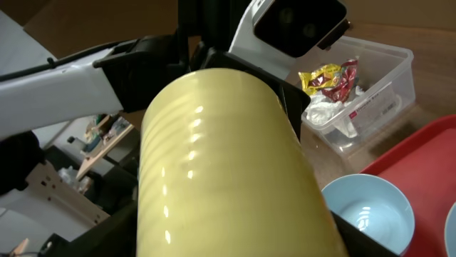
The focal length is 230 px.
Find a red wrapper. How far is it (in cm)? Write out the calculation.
Location: (338, 93)
Edge pixels: (331, 98), (357, 64)
Size in the image = sqrt((357 - 331)^2 + (98 - 64)^2) = 43 px
True size ≈ 8.7 cm
Depth = focal length * true size / size in the image = 230 * 8.7 / 43 = 46.5 cm
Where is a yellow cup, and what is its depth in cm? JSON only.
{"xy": [231, 203], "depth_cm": 6.0}
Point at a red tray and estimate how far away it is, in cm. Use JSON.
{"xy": [417, 165], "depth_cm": 32.9}
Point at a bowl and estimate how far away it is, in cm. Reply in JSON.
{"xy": [366, 200], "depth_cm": 33.4}
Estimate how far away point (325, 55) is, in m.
0.56
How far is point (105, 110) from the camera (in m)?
0.23
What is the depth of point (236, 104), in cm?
8.1
